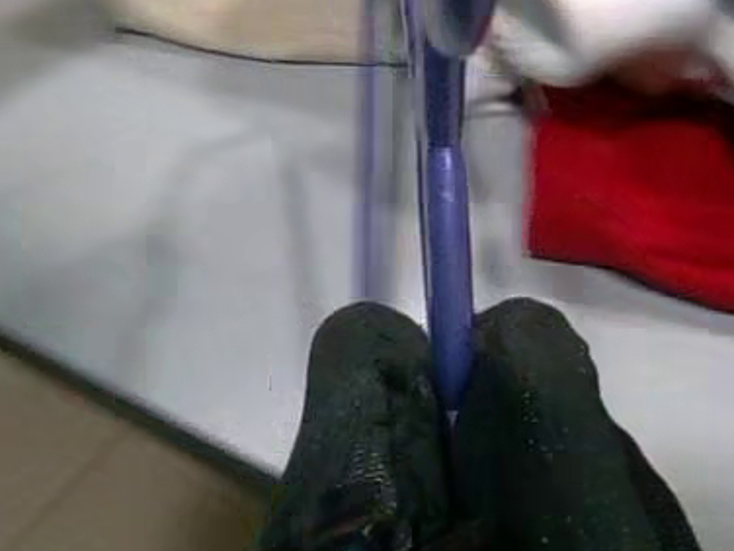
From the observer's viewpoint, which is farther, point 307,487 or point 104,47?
point 104,47

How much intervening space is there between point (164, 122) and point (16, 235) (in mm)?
65

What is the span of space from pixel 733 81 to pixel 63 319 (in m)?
0.19

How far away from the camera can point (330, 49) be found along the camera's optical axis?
11.50 inches

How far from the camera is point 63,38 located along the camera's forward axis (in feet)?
1.19

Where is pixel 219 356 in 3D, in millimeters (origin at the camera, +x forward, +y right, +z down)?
(210, -38, 21)

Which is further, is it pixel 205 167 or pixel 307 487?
pixel 205 167

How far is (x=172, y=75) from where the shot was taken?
318 millimetres

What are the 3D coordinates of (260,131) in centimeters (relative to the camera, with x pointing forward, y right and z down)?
(27.6, -3.6, -4.9)

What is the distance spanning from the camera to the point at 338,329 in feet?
0.28

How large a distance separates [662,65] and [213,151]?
0.486 feet

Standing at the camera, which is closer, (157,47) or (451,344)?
(451,344)

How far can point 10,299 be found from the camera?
0.803 feet

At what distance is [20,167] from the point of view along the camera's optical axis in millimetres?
296

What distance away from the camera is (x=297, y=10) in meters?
0.30

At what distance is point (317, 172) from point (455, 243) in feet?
0.55

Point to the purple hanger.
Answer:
(444, 200)

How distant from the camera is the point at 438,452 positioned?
73 millimetres
